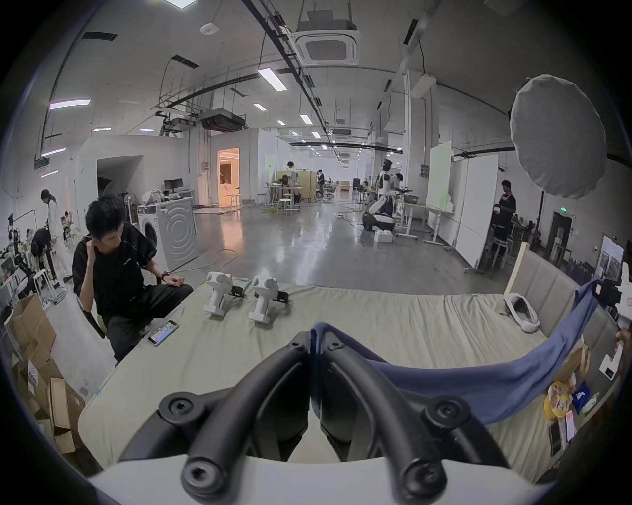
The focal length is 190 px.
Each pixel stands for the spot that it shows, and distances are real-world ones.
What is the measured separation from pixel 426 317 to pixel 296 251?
2215 mm

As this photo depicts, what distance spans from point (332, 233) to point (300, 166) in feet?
13.569

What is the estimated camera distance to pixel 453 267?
2.331 meters

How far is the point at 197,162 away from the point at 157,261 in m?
5.458

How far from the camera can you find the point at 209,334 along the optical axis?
1.958 feet

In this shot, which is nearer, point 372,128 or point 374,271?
point 374,271

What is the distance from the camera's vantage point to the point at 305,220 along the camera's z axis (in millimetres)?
4561

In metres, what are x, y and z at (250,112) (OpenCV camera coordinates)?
(-2.420, -5.223, 5.324)

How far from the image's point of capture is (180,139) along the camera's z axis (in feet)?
15.724

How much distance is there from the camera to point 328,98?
5.274m

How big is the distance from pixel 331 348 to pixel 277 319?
2.299ft

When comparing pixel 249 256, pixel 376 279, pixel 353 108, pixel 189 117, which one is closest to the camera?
pixel 376 279

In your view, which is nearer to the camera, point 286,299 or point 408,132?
point 286,299

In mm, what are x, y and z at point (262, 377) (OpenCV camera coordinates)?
(-21, 49, 62)

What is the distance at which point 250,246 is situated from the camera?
284.1 centimetres

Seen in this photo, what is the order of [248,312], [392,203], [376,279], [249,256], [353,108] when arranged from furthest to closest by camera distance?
[353,108]
[392,203]
[249,256]
[376,279]
[248,312]

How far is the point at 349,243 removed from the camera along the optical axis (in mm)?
3150

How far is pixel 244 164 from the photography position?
599.8 centimetres

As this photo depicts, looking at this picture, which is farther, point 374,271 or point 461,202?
point 461,202

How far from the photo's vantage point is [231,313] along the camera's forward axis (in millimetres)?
726

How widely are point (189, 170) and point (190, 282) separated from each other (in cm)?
597.7

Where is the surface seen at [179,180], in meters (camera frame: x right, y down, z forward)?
(-4.762, -2.564, 5.092)

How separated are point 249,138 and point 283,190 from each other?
8.058ft
